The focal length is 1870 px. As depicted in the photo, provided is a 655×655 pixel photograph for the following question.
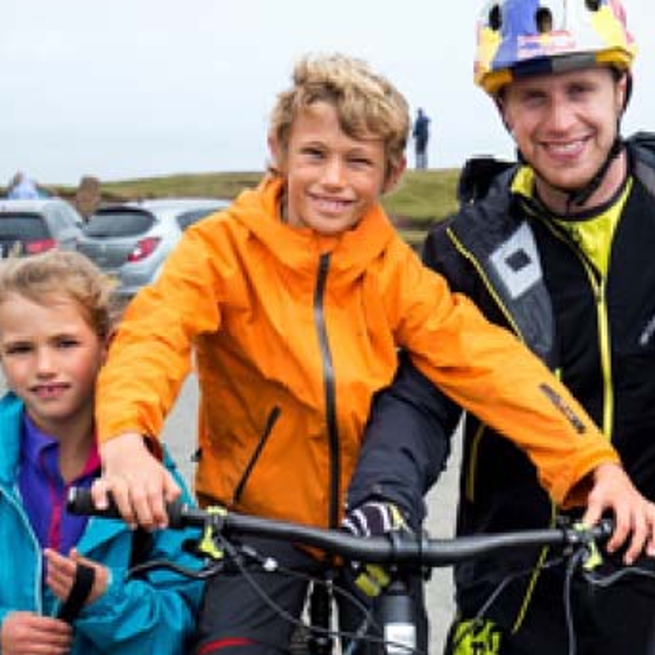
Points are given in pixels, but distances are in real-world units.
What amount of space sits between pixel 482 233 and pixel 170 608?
38.8 inches

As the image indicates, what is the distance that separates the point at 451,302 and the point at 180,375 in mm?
597

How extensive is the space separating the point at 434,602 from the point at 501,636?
501 centimetres

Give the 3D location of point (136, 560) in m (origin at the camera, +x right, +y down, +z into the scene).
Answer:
(-0.39, 0.47, 3.81)

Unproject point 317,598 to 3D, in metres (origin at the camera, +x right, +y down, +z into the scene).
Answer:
(-0.02, 0.55, 3.79)

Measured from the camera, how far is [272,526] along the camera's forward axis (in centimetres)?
315

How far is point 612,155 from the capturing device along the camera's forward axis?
3826mm

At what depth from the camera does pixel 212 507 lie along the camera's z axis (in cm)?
352

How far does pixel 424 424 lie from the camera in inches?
146

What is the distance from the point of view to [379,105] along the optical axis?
3720 millimetres

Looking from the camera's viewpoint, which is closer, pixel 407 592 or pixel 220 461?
pixel 407 592

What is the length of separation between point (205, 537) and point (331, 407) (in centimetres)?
55

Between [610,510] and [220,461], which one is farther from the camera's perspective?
[220,461]

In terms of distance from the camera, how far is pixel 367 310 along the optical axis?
12.2 ft

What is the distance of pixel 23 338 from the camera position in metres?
3.76

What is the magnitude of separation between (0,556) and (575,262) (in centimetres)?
130

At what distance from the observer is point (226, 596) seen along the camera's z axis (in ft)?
12.3

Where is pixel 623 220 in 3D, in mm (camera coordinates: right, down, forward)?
(601, -218, 3797)

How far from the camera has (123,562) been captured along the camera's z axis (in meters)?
3.80

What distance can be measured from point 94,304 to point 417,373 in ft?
2.20
